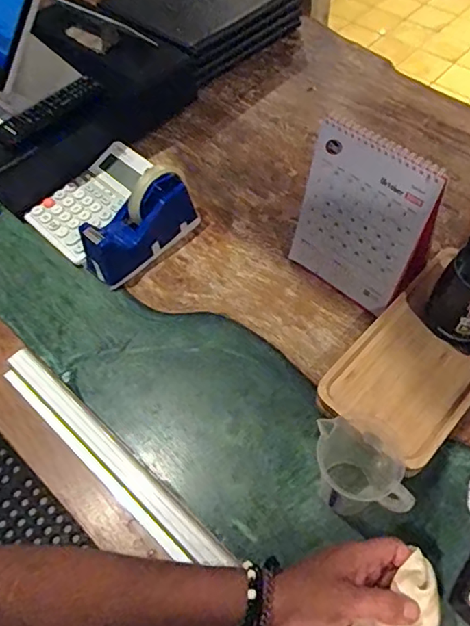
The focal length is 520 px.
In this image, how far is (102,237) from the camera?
2.205 ft

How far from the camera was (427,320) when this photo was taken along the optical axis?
2.010ft

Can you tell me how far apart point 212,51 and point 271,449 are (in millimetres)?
716

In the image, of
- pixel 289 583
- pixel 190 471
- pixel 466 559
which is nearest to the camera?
pixel 289 583

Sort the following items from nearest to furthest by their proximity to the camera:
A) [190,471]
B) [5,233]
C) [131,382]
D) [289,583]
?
1. [289,583]
2. [190,471]
3. [131,382]
4. [5,233]

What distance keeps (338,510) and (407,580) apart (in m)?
0.109

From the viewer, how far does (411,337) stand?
0.608 metres

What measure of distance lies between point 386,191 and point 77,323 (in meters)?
0.425

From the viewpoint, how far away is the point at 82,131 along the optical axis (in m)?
0.790

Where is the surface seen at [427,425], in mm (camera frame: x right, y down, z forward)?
(204, 119, 551)

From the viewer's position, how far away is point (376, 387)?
1.904ft

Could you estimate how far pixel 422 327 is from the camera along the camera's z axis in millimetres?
611

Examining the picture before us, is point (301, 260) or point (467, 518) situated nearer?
point (467, 518)

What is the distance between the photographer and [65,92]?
0.780 m

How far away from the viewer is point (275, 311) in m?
0.681

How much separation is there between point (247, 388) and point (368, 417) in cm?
14.4

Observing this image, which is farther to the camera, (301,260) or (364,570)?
(301,260)

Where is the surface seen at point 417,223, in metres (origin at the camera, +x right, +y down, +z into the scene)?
(0.194, -0.095, 0.540)

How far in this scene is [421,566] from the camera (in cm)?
45.9

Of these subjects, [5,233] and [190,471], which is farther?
[5,233]

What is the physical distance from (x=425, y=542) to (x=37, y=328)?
20.60 inches

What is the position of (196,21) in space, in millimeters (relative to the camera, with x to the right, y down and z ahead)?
(-76, -580, 1009)

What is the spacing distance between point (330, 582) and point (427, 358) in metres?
0.270
